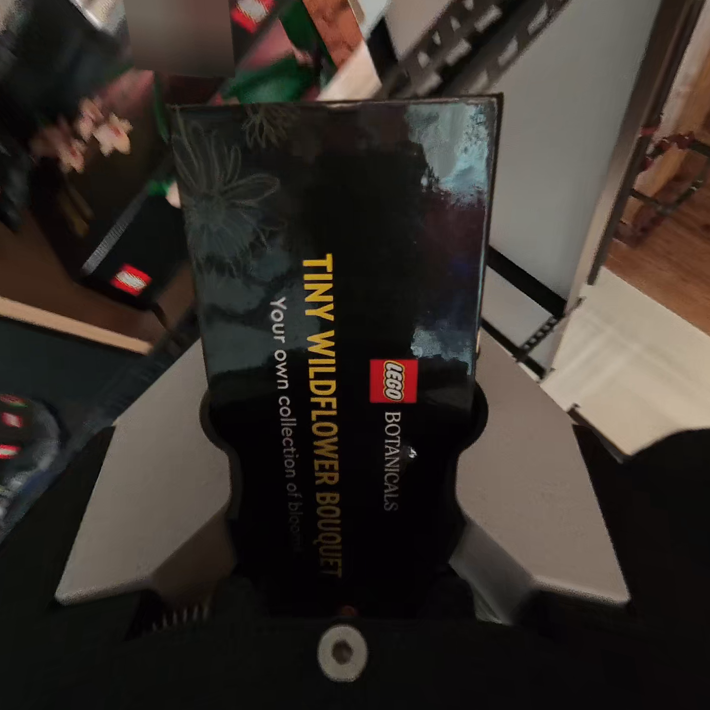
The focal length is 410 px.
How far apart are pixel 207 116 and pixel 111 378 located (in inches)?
10.79

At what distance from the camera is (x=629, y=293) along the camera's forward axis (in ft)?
11.074

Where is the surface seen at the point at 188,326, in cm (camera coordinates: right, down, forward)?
(-12.4, -2.0, 30.5)

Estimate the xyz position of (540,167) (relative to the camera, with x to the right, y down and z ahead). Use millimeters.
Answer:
(382, -384, 876)

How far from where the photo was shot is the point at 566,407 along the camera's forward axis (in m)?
3.337

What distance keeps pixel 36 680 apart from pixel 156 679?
0.017 meters

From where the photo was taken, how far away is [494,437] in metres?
0.086

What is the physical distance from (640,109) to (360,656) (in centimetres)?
74.5

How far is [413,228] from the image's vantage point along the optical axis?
0.256 feet

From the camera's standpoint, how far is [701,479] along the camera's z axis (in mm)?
323

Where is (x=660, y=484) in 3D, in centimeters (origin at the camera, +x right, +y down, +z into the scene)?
(24.8, 10.7, 33.9)

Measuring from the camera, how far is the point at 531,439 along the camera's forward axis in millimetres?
85

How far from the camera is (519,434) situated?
0.087m

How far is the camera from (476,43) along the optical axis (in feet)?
1.028

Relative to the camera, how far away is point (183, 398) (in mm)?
96

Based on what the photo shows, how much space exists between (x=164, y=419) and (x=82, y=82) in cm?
37.8
